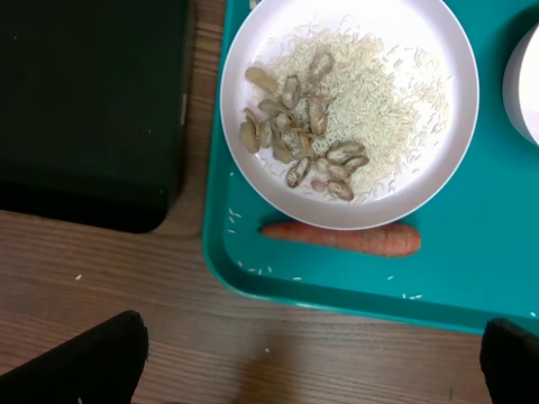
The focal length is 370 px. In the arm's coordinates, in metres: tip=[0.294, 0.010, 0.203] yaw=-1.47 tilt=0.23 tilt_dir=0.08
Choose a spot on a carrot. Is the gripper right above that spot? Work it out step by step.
Carrot: at (393, 240)
Where the gripper would land: (313, 189)
Gap right in the picture ≈ 0.063 m
Gap up in the picture ≈ -0.037 m
Picture right, in the arm's axes = (cos(yaw), sin(yaw)) = (cos(-1.47), sin(-1.47)) = (0.101, -0.995)
Picture up, in the arm's axes = (-sin(yaw), cos(yaw)) = (0.995, 0.101)
Move = gap right * picture right + gap up * picture up = 0.063 * (0.101, -0.995) + (-0.037) * (0.995, 0.101) = (-0.030, -0.066) m
Target = tip + move = (0.294, 0.010) + (-0.030, -0.066) = (0.264, -0.056) m
Length of the move = sqrt((-0.030)^2 + (-0.066)^2) = 0.072 m
Lined up (within 0.02 m)? 0.072 >= 0.02, so no
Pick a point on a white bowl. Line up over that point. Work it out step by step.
White bowl: at (412, 23)
Where the gripper would land: (313, 189)
Gap right in the picture ≈ 0.071 m
Gap up in the picture ≈ 0.124 m
Picture right, in the arm's axes = (cos(yaw), sin(yaw)) = (cos(-1.47), sin(-1.47)) = (0.101, -0.995)
Picture up, in the arm's axes = (-sin(yaw), cos(yaw)) = (0.995, 0.101)
Move = gap right * picture right + gap up * picture up = 0.071 * (0.101, -0.995) + 0.124 * (0.995, 0.101) = (0.131, -0.058) m
Target = tip + move = (0.294, 0.010) + (0.131, -0.058) = (0.425, -0.048) m
Length of the move = sqrt(0.131^2 + (-0.058)^2) = 0.143 m
Lined up before moving (within 0.02 m)? 0.143 >= 0.02, so no
